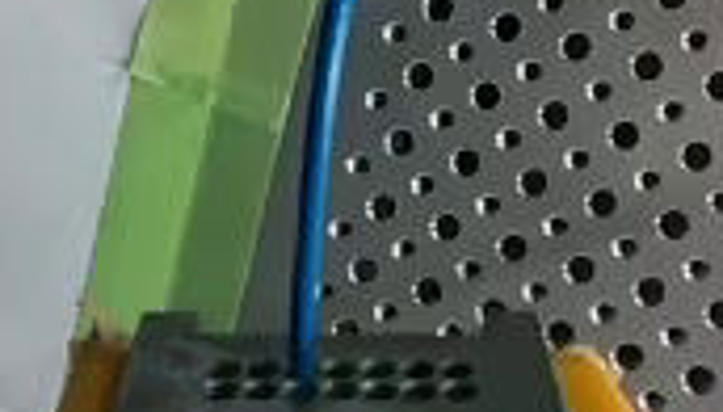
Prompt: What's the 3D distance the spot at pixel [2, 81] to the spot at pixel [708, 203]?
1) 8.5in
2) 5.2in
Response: 1) 8.5in

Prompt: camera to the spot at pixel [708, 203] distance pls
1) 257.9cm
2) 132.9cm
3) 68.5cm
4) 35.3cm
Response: 4) 35.3cm

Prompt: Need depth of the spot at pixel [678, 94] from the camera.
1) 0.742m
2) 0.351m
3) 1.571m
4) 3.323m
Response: 2) 0.351m

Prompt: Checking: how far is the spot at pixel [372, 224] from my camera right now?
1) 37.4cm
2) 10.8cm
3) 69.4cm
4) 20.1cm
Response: 1) 37.4cm

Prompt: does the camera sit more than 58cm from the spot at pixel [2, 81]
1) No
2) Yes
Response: 1) No

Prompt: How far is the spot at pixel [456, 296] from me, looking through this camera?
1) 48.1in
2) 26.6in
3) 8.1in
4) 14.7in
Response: 4) 14.7in

